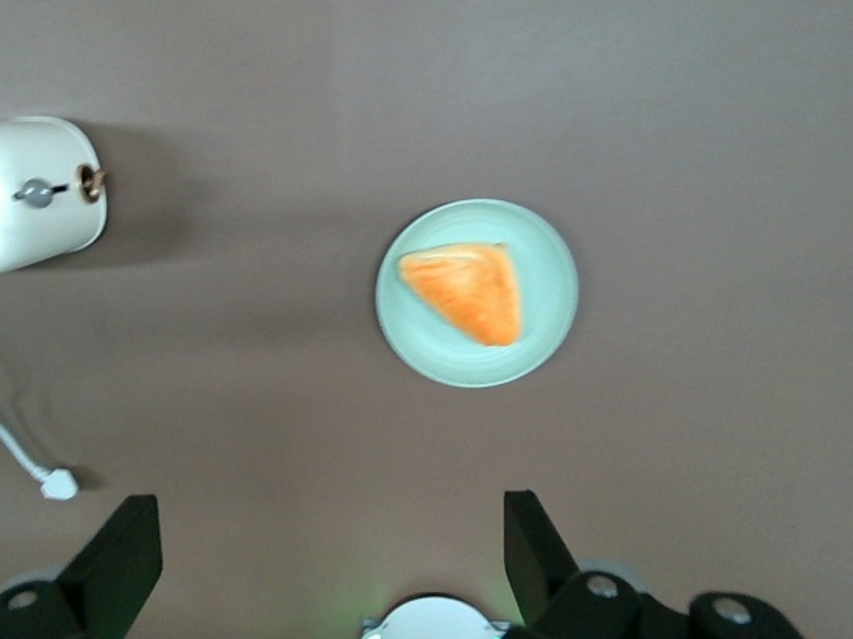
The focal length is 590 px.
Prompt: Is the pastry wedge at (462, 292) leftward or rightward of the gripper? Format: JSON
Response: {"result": "right"}

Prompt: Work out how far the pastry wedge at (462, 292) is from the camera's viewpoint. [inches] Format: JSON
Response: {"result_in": 22.5}

